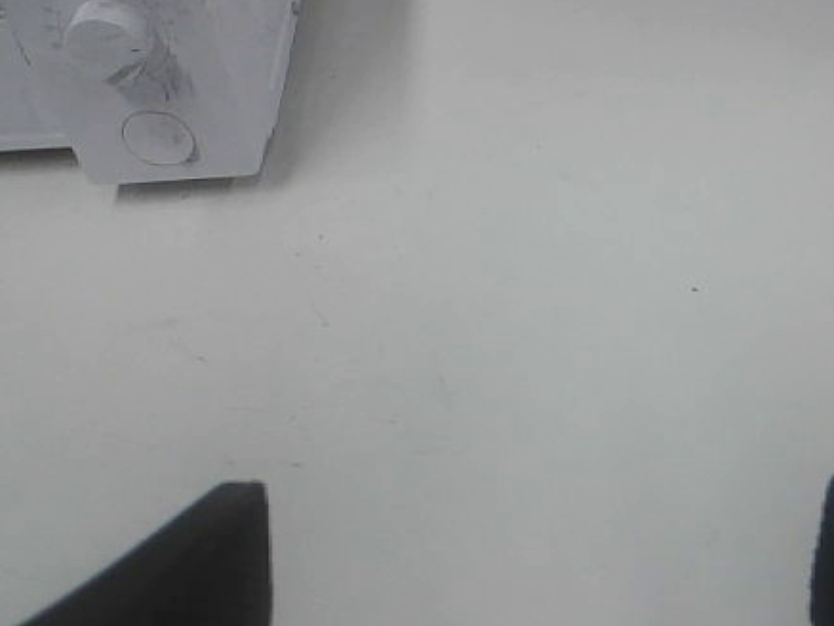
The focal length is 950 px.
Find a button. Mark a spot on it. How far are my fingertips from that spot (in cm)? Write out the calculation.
Where the fingertips would meet: pixel (543, 546), depth: about 12.0 cm
Button: pixel (158, 137), depth: about 49.9 cm
Ahead = object depth - fingertip depth = 49.9 - 12.0 = 37.9 cm
Right of the fingertips: about -20.0 cm
Down from the fingertips: about -11.6 cm
Total distance = sqrt(ahead^2 + right^2 + down^2) = sqrt(37.9^2 + (-20.0)^2 + (-11.6)^2) = 44.4 cm
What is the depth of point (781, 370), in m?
0.44
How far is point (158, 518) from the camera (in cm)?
40.1
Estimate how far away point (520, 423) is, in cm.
42.6
